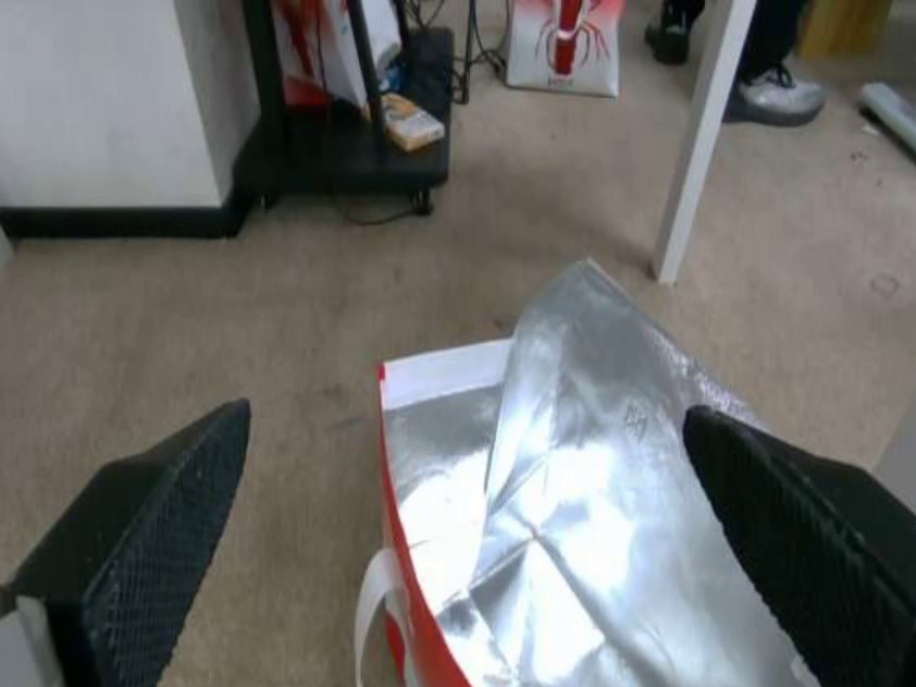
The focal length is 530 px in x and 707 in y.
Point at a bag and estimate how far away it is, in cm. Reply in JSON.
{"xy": [560, 39], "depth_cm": 127.9}
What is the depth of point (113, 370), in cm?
78.8
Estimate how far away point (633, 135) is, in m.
1.217
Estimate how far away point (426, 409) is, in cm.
35.9
